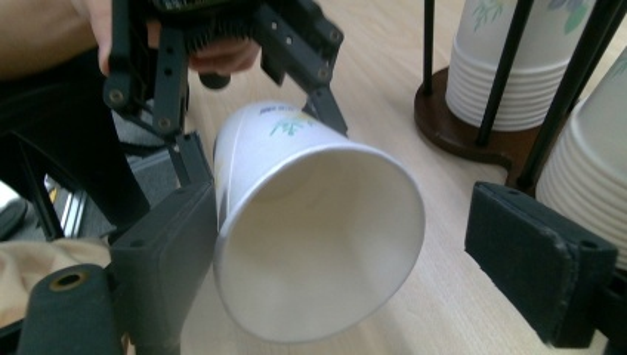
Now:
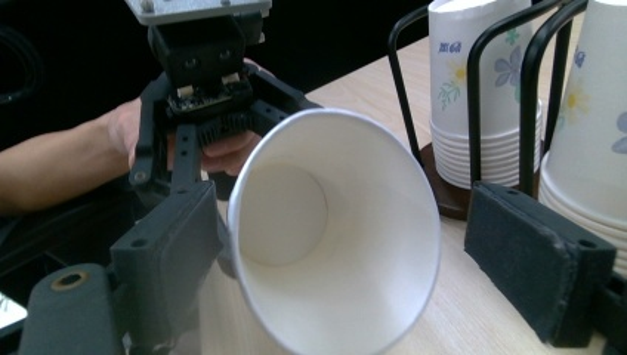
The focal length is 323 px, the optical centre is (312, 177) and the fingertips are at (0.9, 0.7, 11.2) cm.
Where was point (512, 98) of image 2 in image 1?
[562, 25]
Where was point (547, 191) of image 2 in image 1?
[571, 141]
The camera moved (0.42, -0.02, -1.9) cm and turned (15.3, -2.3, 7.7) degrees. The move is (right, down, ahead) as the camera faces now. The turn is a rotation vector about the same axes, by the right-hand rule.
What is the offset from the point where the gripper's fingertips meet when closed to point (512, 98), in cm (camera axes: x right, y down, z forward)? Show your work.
In image 1: (562, 25)
Lens distortion: small
Corrected for the turn = (562, 25) rotated by (-15.3, 2.3, -7.7) degrees = (542, 88)
Parallax in x = 542 - 512 = 30 px
Pixels from centre = 542 - 312 = 230 px
Depth = (focal length * move right - pixels from centre * move ahead) / parallax = (323 * 0.42 - 230 * (-1.9)) / 30 = (135.66 - (-437)) / 30 = 572.66 / 30 = 19.1 cm
Right of the camera = (x - centre x) * depth / focal length = (512 - 312) * 19.1 / 323 = 11.8 cm
Down from the camera = (y - centre y) * depth / focal length = (98 - 177) * 19.1 / 323 = -4.7 cm
From the fingertips = (right, down, depth) - fingertips = (11.8, -4.7, 19.1) - (0.9, 0.7, 11.2) = (10.9, -5.4, 7.9) cm
If I closed now, would that point be between the fingertips? no
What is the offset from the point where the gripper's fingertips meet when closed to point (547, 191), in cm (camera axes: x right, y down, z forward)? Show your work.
In image 1: (571, 141)
Lens distortion: small
Corrected for the turn = (571, 141) rotated by (-15.3, 2.3, -7.7) degrees = (589, 191)
Parallax in x = 589 - 547 = 42 px
Pixels from centre = 589 - 312 = 277 px
Depth = (focal length * move right - pixels from centre * move ahead) / parallax = (323 * 0.42 - 277 * (-1.9)) / 42 = (135.66 - (-526.3)) / 42 = 661.96 / 42 = 15.8 cm
Right of the camera = (x - centre x) * depth / focal length = (547 - 312) * 15.8 / 323 = 11.5 cm
Down from the camera = (y - centre y) * depth / focal length = (191 - 177) * 15.8 / 323 = 0.7 cm
From the fingertips = (right, down, depth) - fingertips = (11.5, 0.7, 15.8) - (0.9, 0.7, 11.2) = (10.6, 0.0, 4.6) cm
If I closed now, would that point be between the fingertips? no
